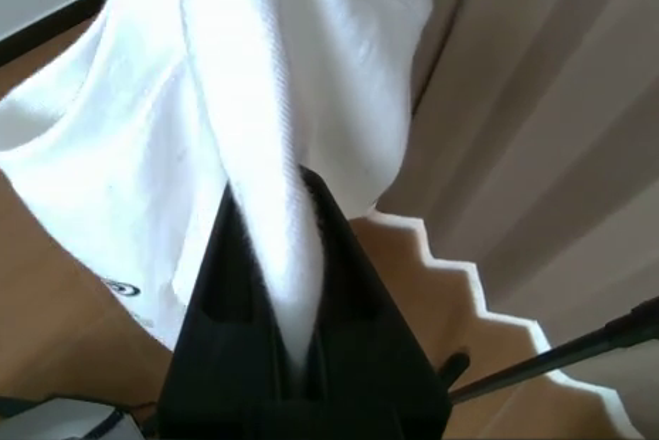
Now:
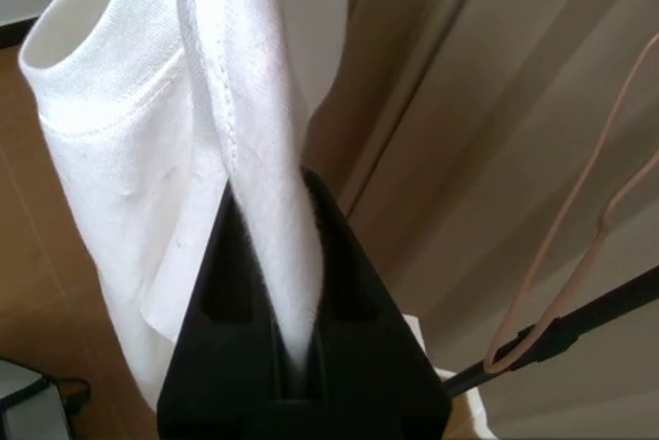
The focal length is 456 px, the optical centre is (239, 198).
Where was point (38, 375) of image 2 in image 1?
[111, 408]
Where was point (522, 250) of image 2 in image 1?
[590, 180]
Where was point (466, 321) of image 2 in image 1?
[533, 259]
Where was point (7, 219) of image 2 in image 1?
[39, 248]
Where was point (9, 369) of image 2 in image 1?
[80, 407]
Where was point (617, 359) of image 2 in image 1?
out of view
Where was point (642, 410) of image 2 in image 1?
out of view
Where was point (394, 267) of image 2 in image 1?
[443, 216]
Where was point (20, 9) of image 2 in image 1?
out of view
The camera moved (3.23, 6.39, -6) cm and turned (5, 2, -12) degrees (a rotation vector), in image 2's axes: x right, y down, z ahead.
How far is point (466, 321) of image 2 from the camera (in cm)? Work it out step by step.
Match in image 1: (533, 259)
Lens distortion: small
With the camera's turn undone = (533, 259) rotated by (-5, -2, 12) degrees = (494, 357)
Disparity in y = 357 - 321 = 36 px
Pixels from centre = 357 - 198 = 159 px
Depth = (focal length × move down - pixels from centre × move ahead) / disparity = (456 × 6.39 - 159 × (-6)) / 36 = (2913.84 - (-954)) / 36 = 3867.84 / 36 = 107.4 cm
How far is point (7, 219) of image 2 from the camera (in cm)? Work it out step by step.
Match in image 1: (39, 248)
Lens distortion: small
With the camera's turn undone = (39, 248) rotated by (-5, -2, 12) degrees = (7, 244)
Disparity in y = 244 - 219 = 25 px
Pixels from centre = 244 - 198 = 46 px
Depth = (focal length × move down - pixels from centre × move ahead) / disparity = (456 × 6.39 - 46 × (-6)) / 25 = (2913.84 - (-276)) / 25 = 3189.84 / 25 = 127.6 cm
